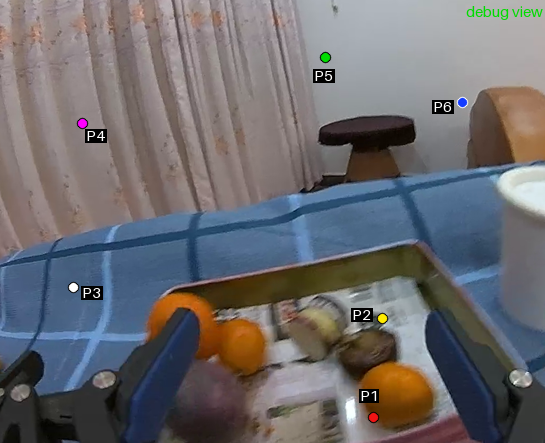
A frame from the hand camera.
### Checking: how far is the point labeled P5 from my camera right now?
roughly 225.7 centimetres

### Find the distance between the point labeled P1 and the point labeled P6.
roughly 235.5 centimetres

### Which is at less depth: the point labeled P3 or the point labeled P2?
the point labeled P2

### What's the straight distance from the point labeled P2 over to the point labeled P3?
roughly 31.9 centimetres

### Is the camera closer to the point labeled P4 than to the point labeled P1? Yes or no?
no

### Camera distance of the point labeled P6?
roughly 189.6 centimetres

